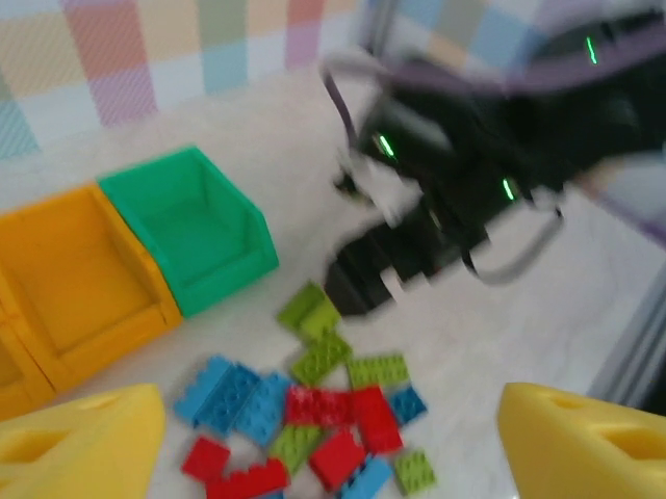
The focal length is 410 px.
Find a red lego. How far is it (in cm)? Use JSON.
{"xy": [338, 456], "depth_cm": 35.4}
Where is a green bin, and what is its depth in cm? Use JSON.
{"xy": [204, 233], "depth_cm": 51.3}
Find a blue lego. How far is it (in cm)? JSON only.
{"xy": [262, 415], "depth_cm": 37.6}
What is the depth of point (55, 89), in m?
0.528
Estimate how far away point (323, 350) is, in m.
0.427
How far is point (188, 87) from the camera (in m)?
0.668
